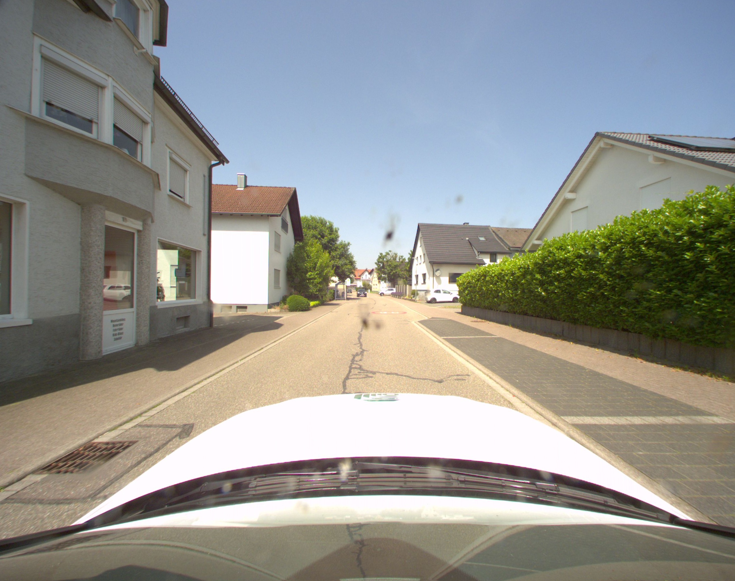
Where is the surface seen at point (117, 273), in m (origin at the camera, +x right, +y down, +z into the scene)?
(-6.02, -0.41, 6.76)

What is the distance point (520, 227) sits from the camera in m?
36.2

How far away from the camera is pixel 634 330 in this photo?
6.11 metres

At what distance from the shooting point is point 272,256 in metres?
19.6

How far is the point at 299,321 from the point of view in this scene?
1359 cm

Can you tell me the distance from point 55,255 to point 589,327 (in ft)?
39.7

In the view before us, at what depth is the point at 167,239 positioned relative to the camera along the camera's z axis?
26.9 feet

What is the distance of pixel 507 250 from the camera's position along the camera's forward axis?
31.4 meters

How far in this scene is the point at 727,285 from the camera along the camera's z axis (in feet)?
13.9

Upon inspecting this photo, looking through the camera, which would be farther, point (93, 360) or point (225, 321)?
point (225, 321)

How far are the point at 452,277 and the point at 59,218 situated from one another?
3068 cm

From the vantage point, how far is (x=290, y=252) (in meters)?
25.8

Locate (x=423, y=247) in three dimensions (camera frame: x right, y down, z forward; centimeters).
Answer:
(700, -530, 3419)

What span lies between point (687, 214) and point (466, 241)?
29.7 m

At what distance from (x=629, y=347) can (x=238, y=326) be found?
1259 cm

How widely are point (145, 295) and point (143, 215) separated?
1898 millimetres

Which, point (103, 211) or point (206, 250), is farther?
point (206, 250)

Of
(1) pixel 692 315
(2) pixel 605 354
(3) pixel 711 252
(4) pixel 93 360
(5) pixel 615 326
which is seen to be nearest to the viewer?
(3) pixel 711 252

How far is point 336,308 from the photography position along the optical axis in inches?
886

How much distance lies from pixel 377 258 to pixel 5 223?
213 feet

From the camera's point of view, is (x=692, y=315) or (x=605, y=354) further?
(x=605, y=354)

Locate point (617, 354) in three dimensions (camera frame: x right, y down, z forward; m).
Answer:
(5.60, 1.41, 6.07)

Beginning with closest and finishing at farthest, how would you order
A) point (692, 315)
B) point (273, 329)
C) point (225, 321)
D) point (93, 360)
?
1. point (692, 315)
2. point (93, 360)
3. point (273, 329)
4. point (225, 321)
